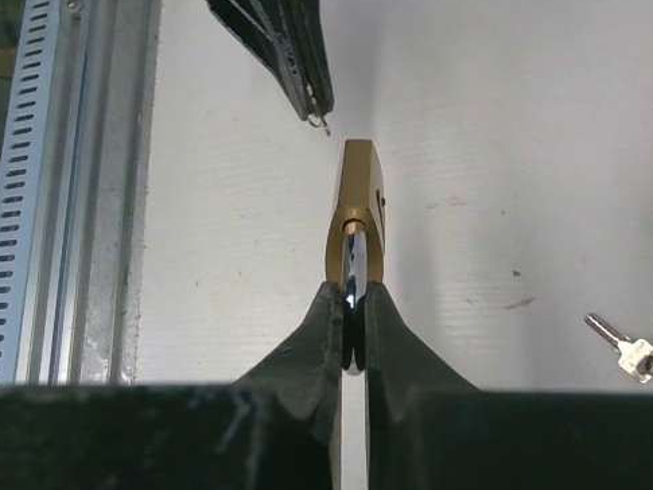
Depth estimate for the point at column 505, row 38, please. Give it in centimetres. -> 31.0 cm
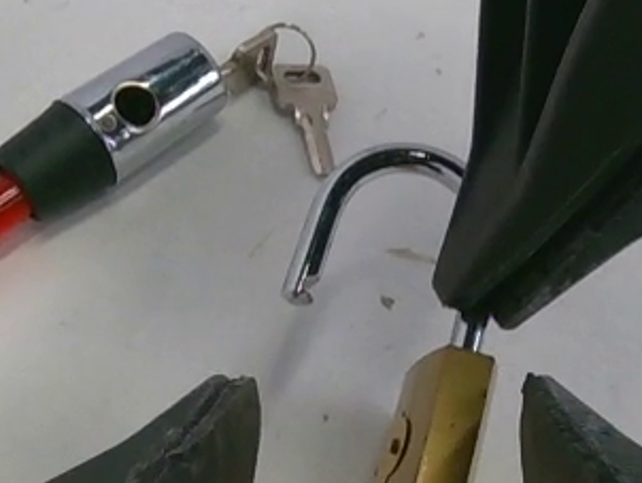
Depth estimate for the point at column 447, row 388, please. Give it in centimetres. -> 14.3 cm
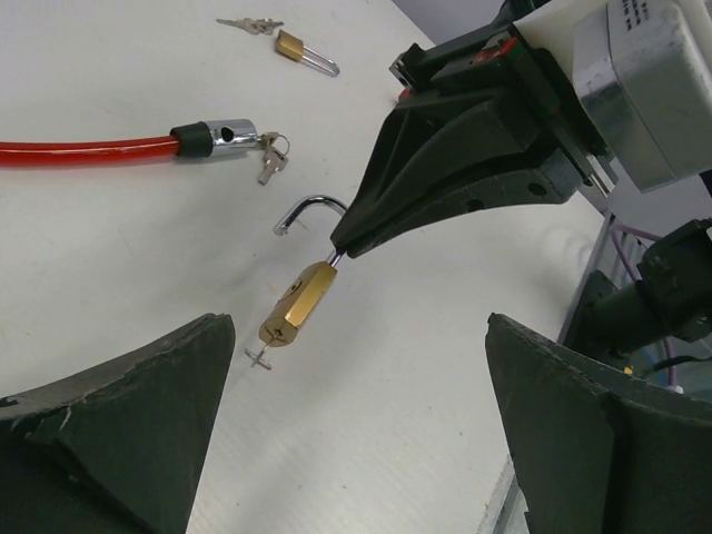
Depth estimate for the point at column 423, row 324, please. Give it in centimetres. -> 34.3 cm
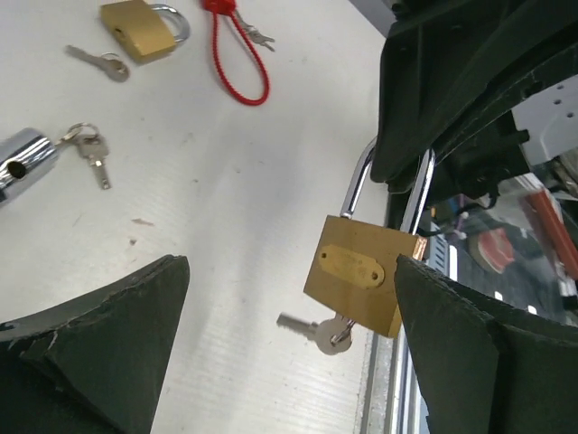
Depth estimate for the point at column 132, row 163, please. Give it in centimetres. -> 26.2 cm
